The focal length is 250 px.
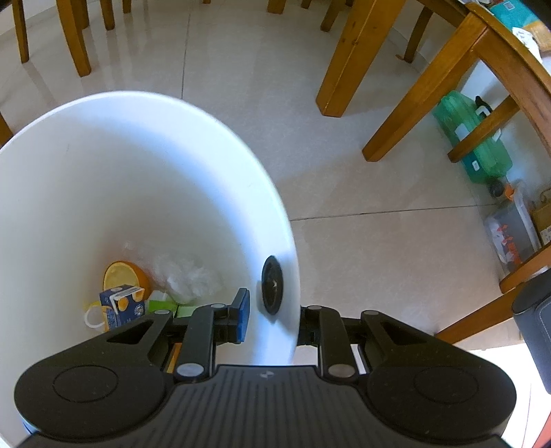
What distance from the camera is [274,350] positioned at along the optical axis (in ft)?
0.34

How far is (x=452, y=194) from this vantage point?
21.52 inches

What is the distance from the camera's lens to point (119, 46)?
0.53m

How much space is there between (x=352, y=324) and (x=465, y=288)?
22.94 inches

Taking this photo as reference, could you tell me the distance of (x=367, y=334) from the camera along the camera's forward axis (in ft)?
0.24

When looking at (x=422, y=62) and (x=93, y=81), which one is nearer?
(x=93, y=81)

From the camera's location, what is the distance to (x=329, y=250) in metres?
0.42

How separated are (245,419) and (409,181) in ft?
2.01

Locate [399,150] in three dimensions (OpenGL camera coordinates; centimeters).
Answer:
(33.8, 22.0, -55.2)

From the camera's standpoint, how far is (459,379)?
4.2 cm

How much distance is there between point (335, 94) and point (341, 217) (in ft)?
0.93

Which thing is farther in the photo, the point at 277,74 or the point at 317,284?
the point at 277,74

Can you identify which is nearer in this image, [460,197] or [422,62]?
[460,197]

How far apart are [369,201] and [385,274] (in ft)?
0.49

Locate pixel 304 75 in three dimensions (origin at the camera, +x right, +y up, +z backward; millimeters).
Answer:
(101, 447, -588)

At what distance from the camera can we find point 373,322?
7.5cm

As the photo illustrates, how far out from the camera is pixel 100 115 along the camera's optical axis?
0.12 metres

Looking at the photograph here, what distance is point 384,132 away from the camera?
438mm

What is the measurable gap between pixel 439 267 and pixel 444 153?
399 millimetres

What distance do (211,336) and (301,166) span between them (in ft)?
1.43

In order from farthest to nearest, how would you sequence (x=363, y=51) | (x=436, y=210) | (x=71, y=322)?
(x=436, y=210) > (x=363, y=51) > (x=71, y=322)

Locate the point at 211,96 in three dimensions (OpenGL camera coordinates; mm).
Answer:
(-130, 318, -496)

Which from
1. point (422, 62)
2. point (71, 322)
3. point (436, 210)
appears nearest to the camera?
point (71, 322)
